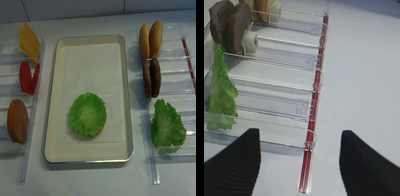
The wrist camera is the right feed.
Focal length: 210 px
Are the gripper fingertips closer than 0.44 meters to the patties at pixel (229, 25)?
Yes
